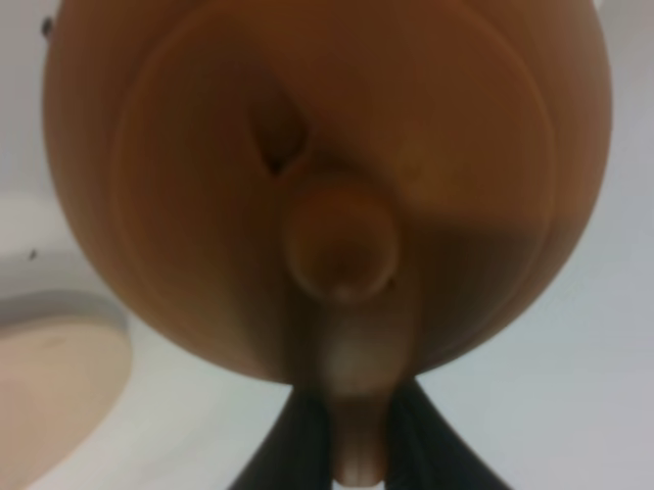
[INFO] Distance (the pale beige coaster at (51, 379), point (64, 224)): 2.8 inches.
[INFO] est. distance point (28, 77) to point (53, 271): 2.6 inches.
[INFO] far object point (51, 404) vs point (64, 224): Point (51, 404).
[INFO] lens-to-pale beige coaster at (51, 379) distance: 8.2 inches.
